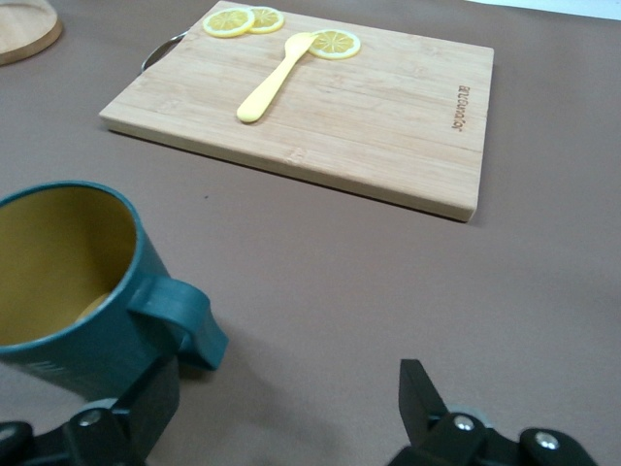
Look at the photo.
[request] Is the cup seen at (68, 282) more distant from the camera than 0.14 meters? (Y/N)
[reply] Y
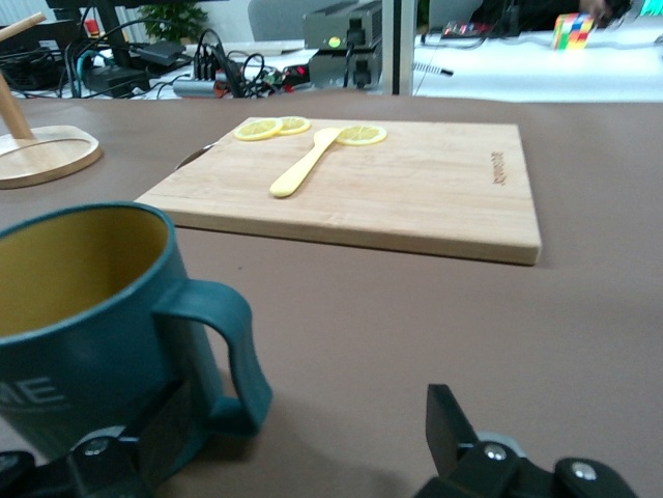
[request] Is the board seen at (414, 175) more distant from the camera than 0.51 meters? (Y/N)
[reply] N
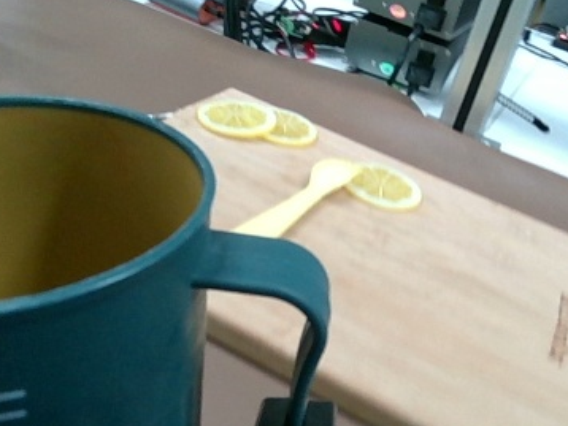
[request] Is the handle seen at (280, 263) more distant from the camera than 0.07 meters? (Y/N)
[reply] Y
